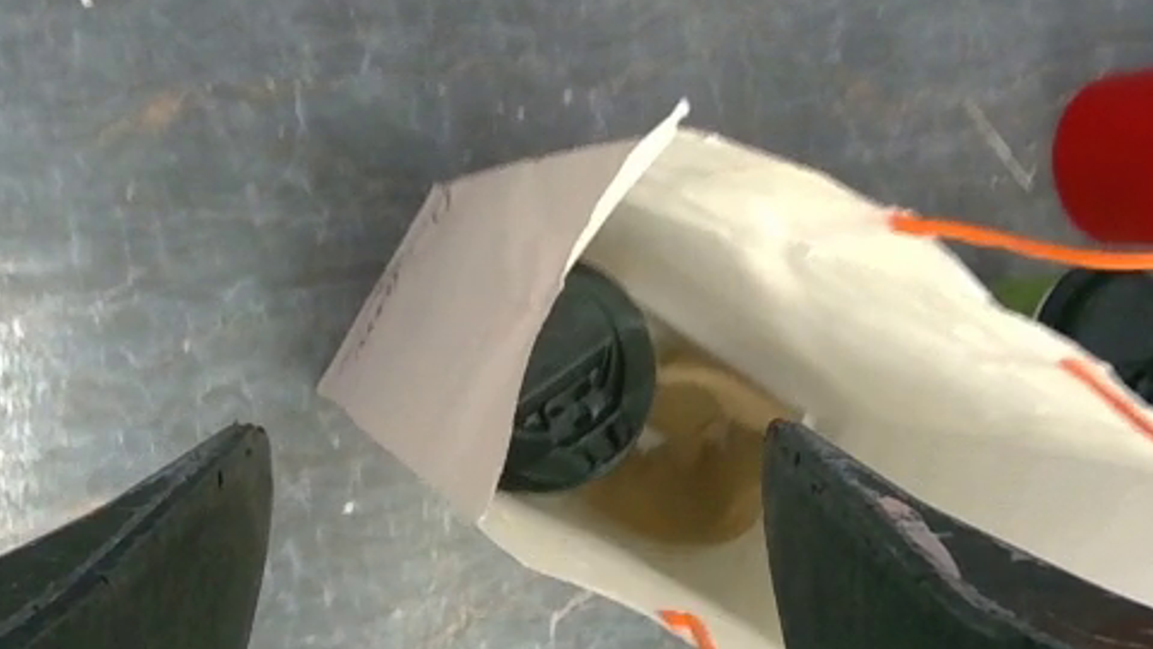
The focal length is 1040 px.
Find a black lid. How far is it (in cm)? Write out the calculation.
Location: (589, 373)
Edge pixels: (563, 488), (614, 283)
Span in the image = √((614 - 563)² + (488 - 283)²) = 211 px
Real span ≈ 7.9 cm
Distance from the camera = focal length · real span / span in the image = 1040 · 7.9 / 211 = 38.9 cm
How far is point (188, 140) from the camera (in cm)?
46.4
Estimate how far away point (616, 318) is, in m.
0.39
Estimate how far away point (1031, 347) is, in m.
0.30
